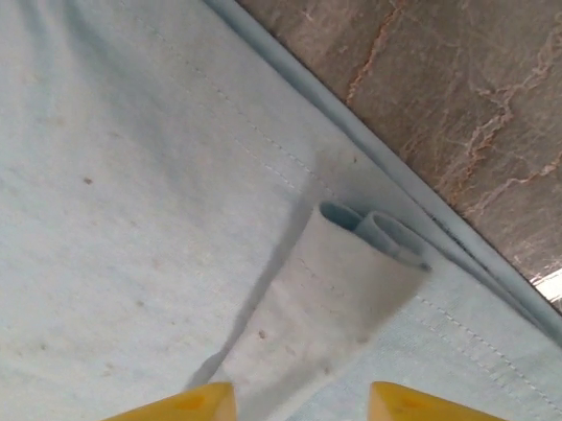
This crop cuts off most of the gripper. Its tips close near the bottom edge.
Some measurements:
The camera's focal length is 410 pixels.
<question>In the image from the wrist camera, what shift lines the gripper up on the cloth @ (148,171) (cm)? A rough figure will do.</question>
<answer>5 centimeters to the left and 4 centimeters up</answer>
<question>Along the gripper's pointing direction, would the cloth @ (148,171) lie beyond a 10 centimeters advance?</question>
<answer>no</answer>
